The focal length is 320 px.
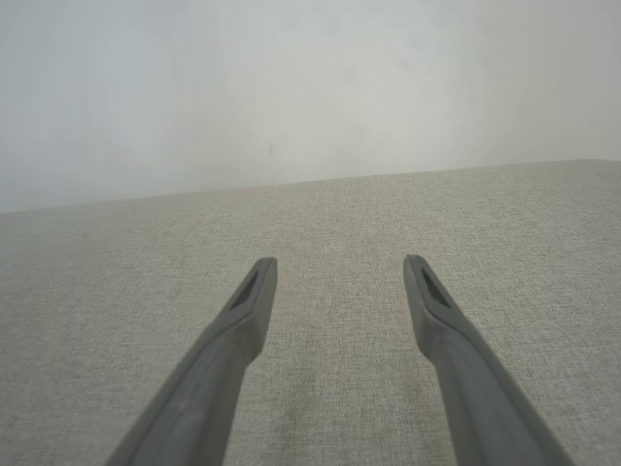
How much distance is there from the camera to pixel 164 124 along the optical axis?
0.539m

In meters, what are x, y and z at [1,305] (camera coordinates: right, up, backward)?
(-0.222, -0.052, -0.245)

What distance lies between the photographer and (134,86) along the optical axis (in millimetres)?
517

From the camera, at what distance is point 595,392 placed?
0.119 metres

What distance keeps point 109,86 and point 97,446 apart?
52.9cm

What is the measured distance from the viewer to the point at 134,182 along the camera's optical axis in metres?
0.595

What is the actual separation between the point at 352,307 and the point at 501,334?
8.2 cm

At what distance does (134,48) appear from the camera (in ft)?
1.616

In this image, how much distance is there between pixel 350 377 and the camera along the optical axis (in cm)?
14.9

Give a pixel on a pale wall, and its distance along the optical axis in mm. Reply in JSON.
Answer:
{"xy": [337, 83], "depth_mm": 475}

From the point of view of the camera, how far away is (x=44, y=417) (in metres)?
0.161

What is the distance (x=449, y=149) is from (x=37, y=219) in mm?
554

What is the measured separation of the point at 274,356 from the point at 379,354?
0.180 ft

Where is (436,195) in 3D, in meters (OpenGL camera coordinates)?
(0.121, 0.037, -0.296)

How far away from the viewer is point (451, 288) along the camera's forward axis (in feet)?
0.602

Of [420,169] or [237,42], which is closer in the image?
[237,42]

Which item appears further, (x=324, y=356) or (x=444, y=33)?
(x=444, y=33)

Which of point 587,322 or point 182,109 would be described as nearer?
point 587,322
